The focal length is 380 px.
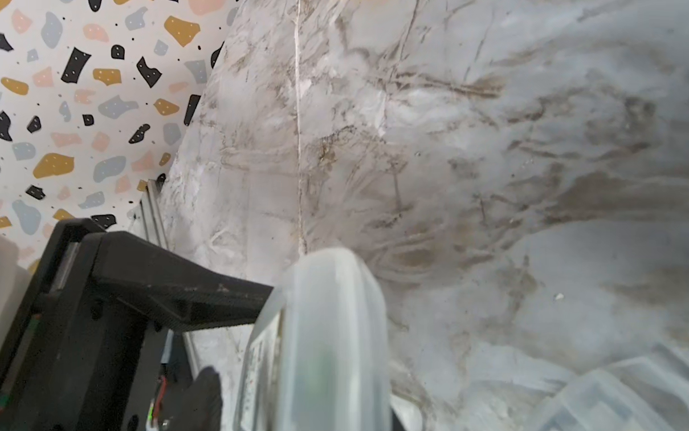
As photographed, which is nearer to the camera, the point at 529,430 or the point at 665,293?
the point at 665,293

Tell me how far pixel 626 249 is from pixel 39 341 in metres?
0.220

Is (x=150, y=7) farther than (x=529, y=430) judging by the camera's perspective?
Yes

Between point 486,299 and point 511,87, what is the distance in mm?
104

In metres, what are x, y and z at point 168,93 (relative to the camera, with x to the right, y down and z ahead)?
(-0.297, -0.191, 0.590)

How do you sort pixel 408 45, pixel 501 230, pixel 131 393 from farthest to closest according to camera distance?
pixel 408 45 → pixel 501 230 → pixel 131 393

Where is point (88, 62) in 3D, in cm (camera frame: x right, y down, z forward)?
(-38.8, -21.4, 50.7)

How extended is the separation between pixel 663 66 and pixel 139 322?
23.9 cm

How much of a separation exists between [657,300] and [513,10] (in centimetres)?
14.9

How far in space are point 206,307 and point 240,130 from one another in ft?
1.041

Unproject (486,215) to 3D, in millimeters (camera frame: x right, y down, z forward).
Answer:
(71, -2, 215)

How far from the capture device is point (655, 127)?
175 mm

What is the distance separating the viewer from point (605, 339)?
175 millimetres

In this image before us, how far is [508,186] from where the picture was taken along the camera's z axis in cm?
21.0

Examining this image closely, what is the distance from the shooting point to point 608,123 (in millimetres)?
186

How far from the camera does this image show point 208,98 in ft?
1.734

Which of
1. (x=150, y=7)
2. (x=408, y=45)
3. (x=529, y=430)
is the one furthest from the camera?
(x=150, y=7)

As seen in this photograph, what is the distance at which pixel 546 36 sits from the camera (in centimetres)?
20.9

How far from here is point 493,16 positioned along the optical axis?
232 millimetres

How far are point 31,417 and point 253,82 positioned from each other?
1.253 feet

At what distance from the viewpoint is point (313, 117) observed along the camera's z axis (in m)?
0.337

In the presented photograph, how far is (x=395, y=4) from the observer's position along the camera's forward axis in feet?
0.950

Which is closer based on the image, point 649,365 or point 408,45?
point 649,365
